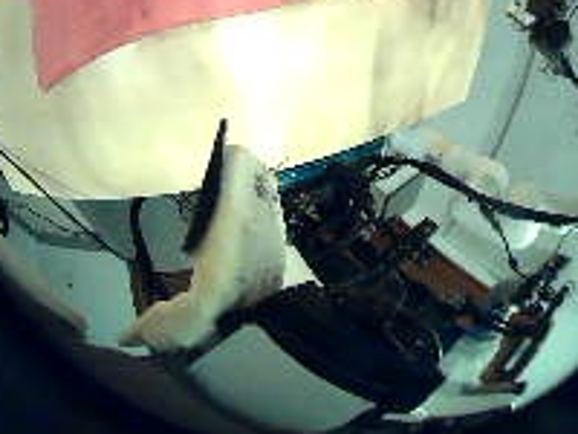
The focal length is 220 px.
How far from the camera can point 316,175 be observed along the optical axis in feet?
1.747

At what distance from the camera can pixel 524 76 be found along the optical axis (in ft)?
1.833

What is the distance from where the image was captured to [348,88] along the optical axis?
0.302 metres

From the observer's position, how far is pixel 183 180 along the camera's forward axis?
0.325 m

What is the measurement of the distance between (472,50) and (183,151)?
2.612 ft

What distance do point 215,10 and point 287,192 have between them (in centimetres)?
42.7

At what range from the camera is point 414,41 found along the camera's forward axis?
279mm

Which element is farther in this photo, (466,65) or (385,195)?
(385,195)

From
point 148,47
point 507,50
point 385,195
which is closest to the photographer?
point 148,47

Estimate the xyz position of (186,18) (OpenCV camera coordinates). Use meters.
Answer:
(-0.106, -0.154, 0.137)

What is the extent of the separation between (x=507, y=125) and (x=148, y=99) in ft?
4.690

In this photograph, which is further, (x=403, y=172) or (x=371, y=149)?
(x=403, y=172)

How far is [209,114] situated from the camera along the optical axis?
0.827 feet

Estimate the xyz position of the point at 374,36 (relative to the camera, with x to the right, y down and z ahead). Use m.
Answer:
(0.132, -0.257, 0.238)

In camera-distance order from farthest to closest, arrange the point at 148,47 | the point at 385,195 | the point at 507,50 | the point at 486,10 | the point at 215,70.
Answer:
the point at 385,195 → the point at 507,50 → the point at 486,10 → the point at 215,70 → the point at 148,47

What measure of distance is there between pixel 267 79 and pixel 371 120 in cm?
24.7

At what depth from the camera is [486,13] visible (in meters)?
0.299

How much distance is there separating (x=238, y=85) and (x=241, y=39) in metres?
0.058

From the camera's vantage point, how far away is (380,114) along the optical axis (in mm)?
391

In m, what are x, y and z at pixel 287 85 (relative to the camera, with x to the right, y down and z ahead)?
(-0.006, -0.165, 0.257)

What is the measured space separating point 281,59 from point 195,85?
111mm

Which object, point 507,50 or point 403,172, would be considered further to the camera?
point 403,172

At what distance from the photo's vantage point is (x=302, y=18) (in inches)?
7.24
